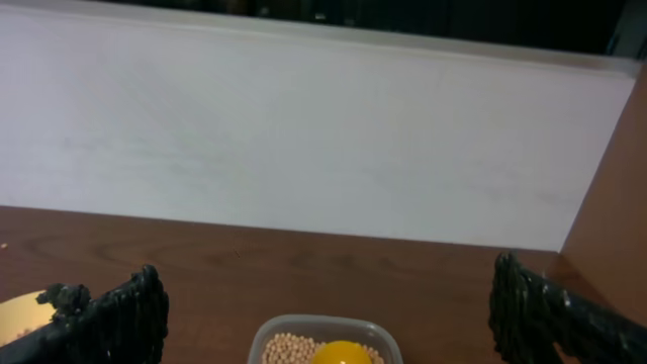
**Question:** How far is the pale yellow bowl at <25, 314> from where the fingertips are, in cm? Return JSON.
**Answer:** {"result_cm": 42}

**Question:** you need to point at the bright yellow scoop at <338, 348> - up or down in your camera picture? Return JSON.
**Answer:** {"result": "down"}

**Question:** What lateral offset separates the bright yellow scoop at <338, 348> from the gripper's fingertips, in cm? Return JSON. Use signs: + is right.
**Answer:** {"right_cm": 2}

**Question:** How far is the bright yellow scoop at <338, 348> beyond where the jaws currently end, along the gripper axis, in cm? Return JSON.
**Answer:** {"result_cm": 17}

